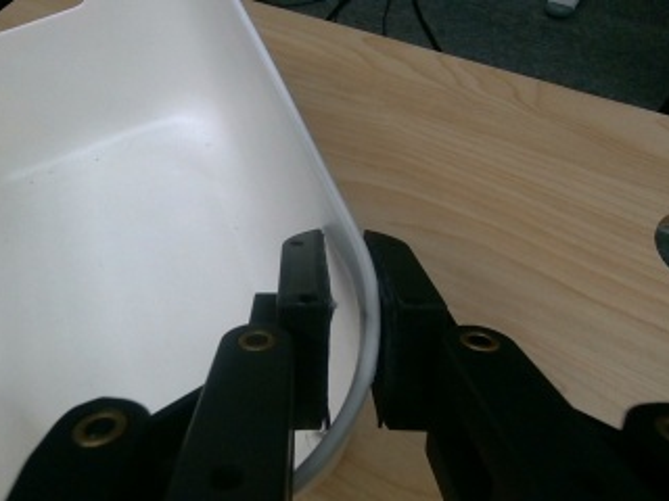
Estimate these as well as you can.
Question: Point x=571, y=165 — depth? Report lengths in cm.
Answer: Approximately 27.3 centimeters

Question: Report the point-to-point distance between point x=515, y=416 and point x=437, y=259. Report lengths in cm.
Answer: Approximately 19.2 centimeters

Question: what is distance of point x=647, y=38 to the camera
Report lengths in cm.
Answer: Approximately 122.8 centimeters

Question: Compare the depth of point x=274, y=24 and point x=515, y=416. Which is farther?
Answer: Point x=274, y=24

